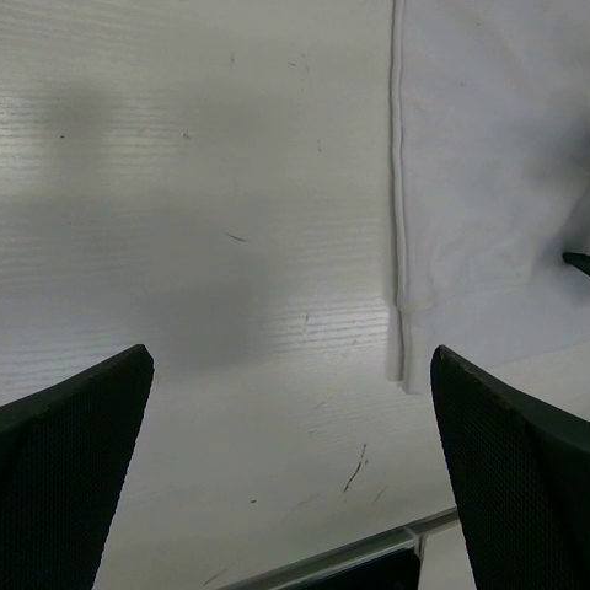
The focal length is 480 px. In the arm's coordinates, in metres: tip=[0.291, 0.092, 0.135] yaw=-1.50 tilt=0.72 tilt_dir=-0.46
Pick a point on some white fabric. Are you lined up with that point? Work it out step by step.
White fabric: at (524, 98)
Spot straight below the gripper: (202, 271)
Error right in the picture ≈ 0.217 m
Error up in the picture ≈ 0.099 m
Picture right, in the arm's axes = (cos(yaw), sin(yaw)) = (cos(-1.50), sin(-1.50)) = (0.071, -0.997)
Picture up, in the arm's axes = (-sin(yaw), cos(yaw)) = (0.997, 0.071)
Move = error right × picture right + error up × picture up = 0.217 × (0.071, -0.997) + 0.099 × (0.997, 0.071) = (0.114, -0.209) m
New position = tip + move = (0.291, 0.092) + (0.114, -0.209) = (0.405, -0.117) m
Distance to move = √(0.114² + (-0.209)²) = 0.238 m
Lined up (within 0.02 m)? 0.238 ≥ 0.02, so no
